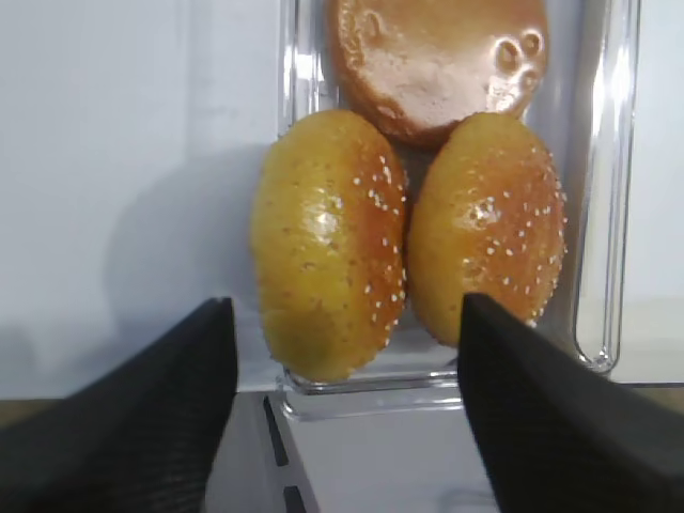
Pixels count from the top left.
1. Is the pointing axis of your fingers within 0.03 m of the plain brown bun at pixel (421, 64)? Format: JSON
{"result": false}
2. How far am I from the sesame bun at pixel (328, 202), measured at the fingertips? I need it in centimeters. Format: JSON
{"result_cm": 4.5}
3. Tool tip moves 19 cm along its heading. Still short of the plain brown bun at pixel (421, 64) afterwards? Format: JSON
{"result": false}
